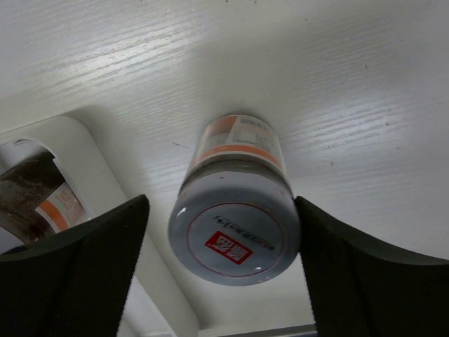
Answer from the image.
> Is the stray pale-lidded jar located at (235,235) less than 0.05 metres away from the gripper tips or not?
yes
